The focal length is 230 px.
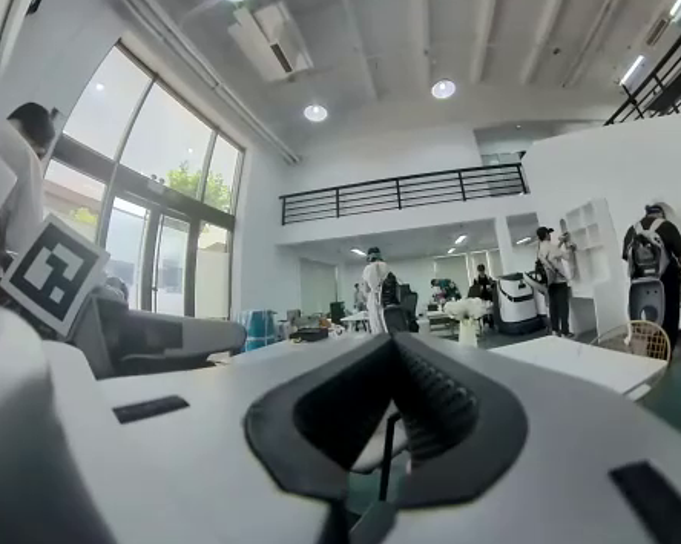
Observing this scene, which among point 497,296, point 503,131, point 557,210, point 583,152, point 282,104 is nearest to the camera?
point 583,152

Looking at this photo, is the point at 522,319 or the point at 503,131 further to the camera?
the point at 503,131

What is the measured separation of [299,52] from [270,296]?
5.032 meters

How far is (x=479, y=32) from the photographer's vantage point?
2624 millimetres

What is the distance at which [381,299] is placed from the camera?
9.127 feet

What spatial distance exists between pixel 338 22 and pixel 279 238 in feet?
16.382

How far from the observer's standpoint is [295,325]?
18.767 ft

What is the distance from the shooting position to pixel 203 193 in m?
4.094

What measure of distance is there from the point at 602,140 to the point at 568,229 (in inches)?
58.12

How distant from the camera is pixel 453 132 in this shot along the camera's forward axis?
4.352 metres

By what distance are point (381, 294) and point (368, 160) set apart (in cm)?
381.8

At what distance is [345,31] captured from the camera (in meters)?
3.077

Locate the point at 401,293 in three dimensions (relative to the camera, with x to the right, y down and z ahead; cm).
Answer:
(76.9, 29.2, 295.2)

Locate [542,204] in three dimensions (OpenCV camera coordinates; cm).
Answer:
(365.5, -110.5, 310.8)

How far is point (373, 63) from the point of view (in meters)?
3.856

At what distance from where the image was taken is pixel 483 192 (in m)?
4.099

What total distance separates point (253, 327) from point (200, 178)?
9.496ft

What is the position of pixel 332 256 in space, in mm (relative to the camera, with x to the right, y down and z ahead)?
(-253, -441, 6871)

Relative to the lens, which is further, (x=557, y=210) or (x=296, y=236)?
(x=296, y=236)

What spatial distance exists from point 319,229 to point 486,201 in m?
3.832

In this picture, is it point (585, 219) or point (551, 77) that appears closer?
point (585, 219)

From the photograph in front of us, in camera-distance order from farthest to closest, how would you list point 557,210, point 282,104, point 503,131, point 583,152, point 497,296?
point 282,104
point 503,131
point 497,296
point 557,210
point 583,152

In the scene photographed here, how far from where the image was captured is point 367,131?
5181 millimetres
